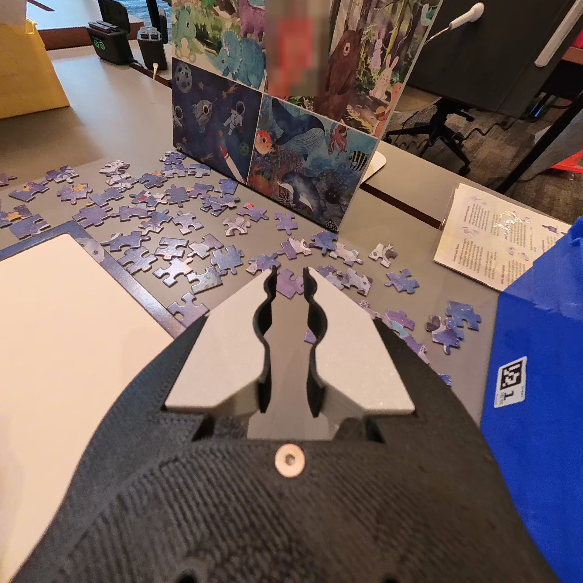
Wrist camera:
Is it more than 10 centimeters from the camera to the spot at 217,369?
no

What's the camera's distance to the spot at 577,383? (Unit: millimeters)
141 millimeters

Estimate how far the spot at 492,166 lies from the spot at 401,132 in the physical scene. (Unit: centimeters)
82 centimeters

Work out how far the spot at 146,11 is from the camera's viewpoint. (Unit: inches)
120 inches

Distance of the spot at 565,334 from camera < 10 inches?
yes

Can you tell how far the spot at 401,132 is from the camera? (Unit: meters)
1.88 meters

